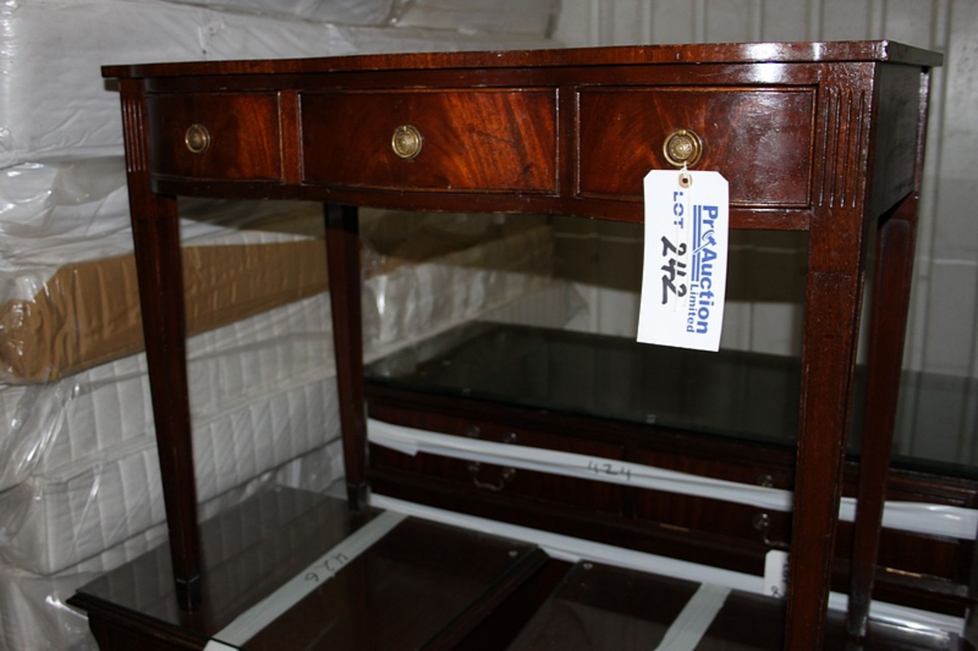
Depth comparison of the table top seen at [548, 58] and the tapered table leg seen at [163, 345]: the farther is the tapered table leg.
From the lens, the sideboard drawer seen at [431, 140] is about 164 centimeters away.
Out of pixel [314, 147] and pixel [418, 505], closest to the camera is pixel [314, 147].
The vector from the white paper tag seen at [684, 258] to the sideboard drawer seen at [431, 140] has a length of 32 centimeters.
